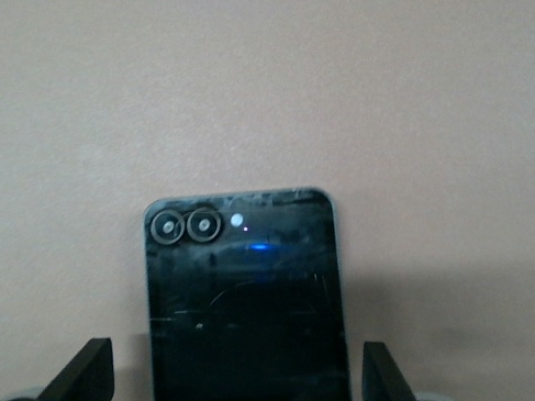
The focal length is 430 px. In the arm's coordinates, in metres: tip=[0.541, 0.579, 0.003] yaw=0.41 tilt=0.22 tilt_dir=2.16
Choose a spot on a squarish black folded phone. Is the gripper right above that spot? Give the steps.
Squarish black folded phone: at (246, 316)
Where the gripper would land: (241, 352)
Error right in the picture ≈ 0.003 m
Error up in the picture ≈ 0.014 m
Picture right, in the arm's axes = (cos(yaw), sin(yaw)) = (cos(0.41), sin(0.41)) = (0.917, 0.399)
Picture up, in the arm's axes = (-sin(yaw), cos(yaw)) = (-0.399, 0.917)
Move = error right × picture right + error up × picture up = 0.003 × (0.917, 0.399) + 0.014 × (-0.399, 0.917) = (-0.003, 0.014) m
Target = tip + move = (0.541, 0.579) + (-0.003, 0.014) = (0.538, 0.593) m
Length of the move = √((-0.003)² + 0.014²) = 0.014 m
Lined up (within 0.02 m)? 0.014 < 0.02, so yes
